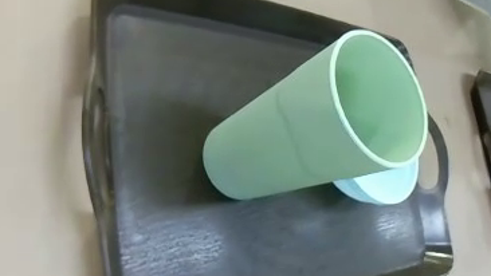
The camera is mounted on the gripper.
> Can you estimate how wide the pale green tumbler actually is in cm? Return JSON.
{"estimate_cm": 7}
> Can you tell me which is farther away, the dark tray at pixel (185, 51) or the pale green tumbler? Return JSON.
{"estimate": "dark tray"}
